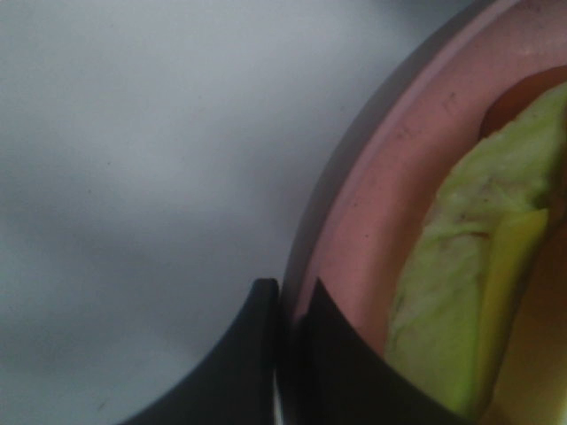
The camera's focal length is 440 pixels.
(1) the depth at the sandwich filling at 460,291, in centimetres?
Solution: The camera is 12 cm from the sandwich filling at 460,291.
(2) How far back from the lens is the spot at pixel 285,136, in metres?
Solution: Depth: 0.23 m.
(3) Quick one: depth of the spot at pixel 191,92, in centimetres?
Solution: Looks like 20 cm.
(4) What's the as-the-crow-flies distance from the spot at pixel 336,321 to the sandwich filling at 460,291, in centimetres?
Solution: Approximately 5 cm.
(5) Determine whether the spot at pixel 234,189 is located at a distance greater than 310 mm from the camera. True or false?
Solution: False.
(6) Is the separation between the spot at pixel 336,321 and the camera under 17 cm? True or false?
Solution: True.
